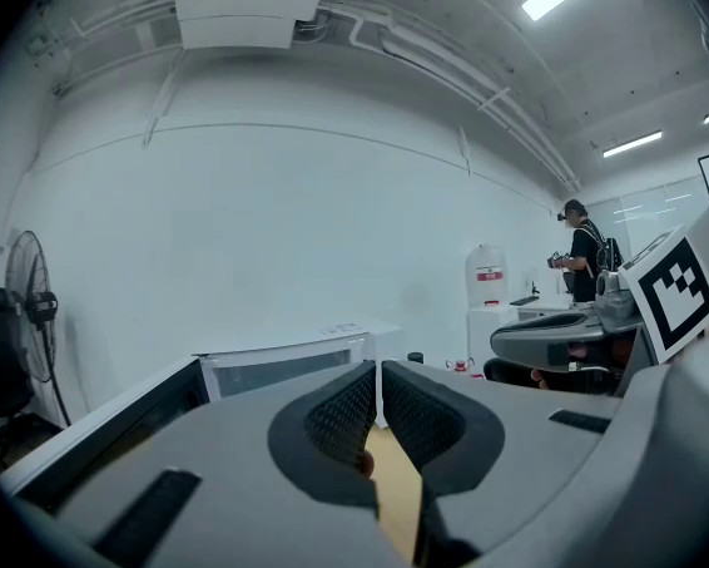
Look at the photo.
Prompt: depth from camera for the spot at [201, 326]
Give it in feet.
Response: roughly 2.7 ft

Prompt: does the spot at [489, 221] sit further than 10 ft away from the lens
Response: nope

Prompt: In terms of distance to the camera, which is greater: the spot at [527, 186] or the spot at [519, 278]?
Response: the spot at [527, 186]

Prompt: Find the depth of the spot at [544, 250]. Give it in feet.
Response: roughly 6.6 ft

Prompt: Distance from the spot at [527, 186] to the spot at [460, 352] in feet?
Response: roughly 9.3 ft

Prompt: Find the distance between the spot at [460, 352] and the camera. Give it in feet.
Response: roughly 4.4 ft

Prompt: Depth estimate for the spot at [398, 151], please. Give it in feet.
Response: roughly 4.0 ft

